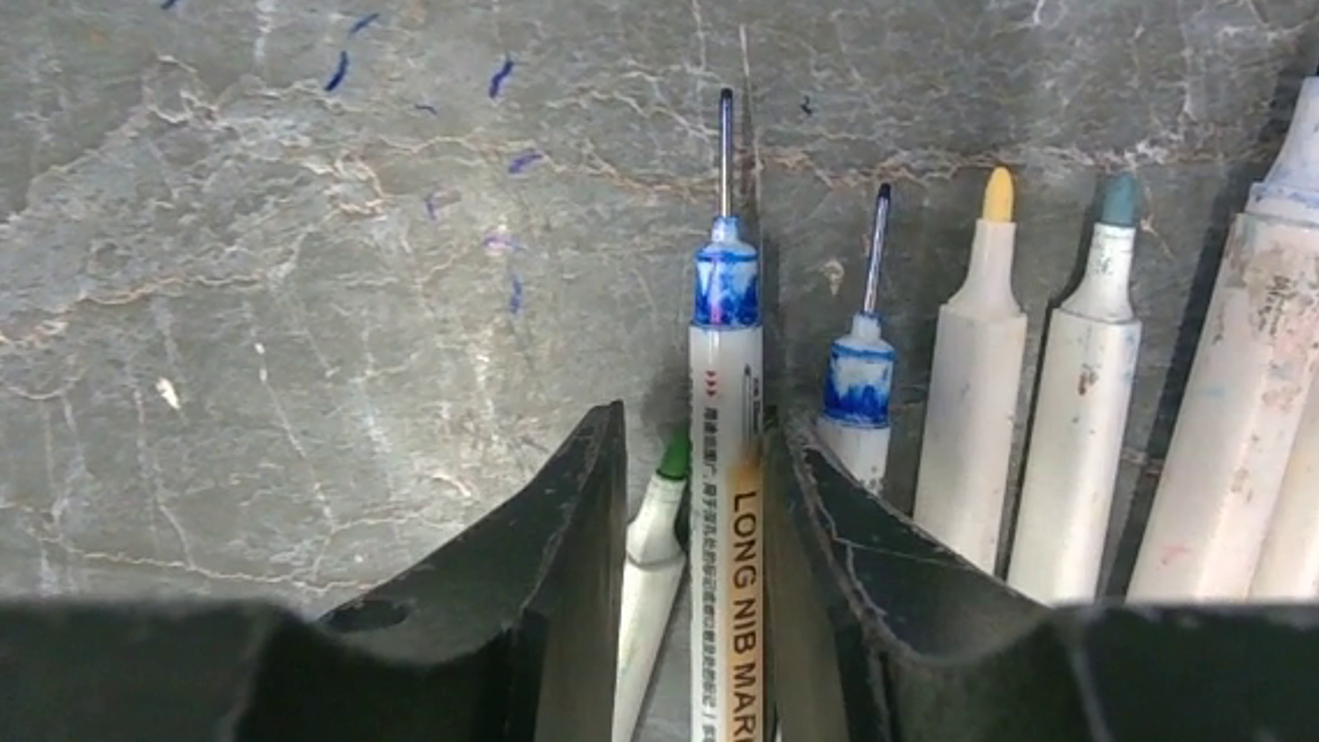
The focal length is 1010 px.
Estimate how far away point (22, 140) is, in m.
0.174
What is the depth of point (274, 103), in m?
0.165
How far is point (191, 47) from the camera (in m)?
0.166
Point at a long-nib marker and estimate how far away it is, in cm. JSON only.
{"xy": [729, 332], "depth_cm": 14.1}
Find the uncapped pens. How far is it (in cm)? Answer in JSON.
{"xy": [1097, 425], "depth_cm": 14.1}
